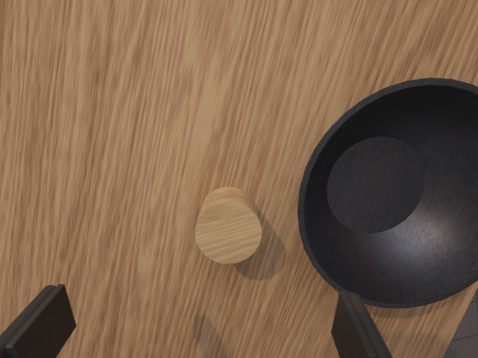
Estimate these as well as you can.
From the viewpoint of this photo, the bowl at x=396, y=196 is 17 centimeters away.
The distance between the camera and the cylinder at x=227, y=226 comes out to 14 centimeters.
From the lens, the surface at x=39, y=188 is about 16 centimeters away.
